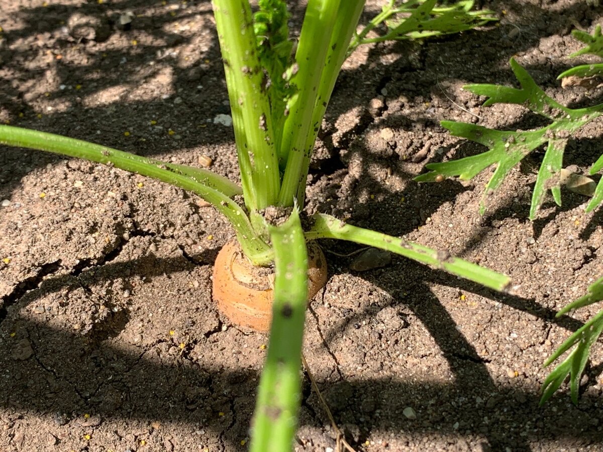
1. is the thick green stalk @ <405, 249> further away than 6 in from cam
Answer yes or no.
Yes.
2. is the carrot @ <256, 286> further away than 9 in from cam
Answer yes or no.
Yes.
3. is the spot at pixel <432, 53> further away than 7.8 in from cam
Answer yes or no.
Yes.
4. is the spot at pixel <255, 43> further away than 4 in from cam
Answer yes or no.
Yes.
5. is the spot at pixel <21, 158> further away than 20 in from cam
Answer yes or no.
No.
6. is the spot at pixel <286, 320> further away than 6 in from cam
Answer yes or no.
Yes.
